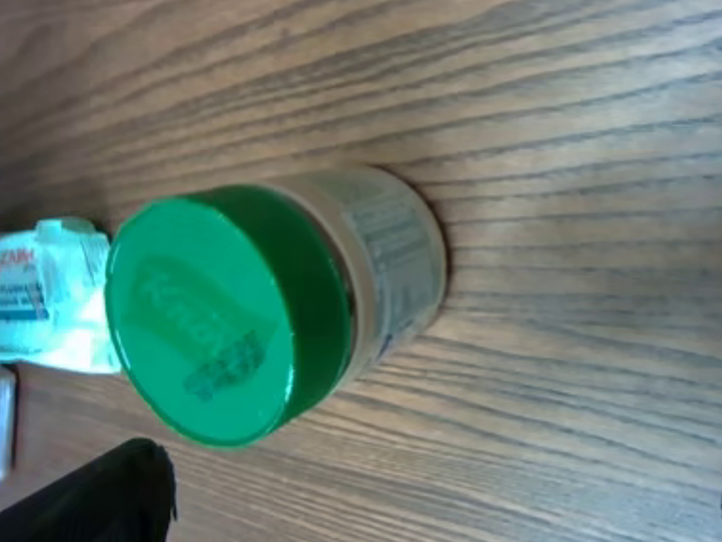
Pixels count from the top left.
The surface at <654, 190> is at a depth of 16.8 centimeters.
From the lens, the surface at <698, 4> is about 15.1 centimeters away.
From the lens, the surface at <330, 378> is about 16.2 centimeters away.
